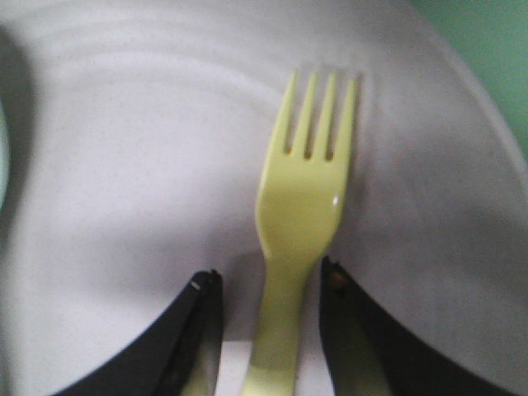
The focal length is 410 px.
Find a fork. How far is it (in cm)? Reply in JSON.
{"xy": [303, 181], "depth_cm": 11.7}
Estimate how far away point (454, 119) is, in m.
0.119
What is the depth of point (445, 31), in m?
0.117
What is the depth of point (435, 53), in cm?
11.7
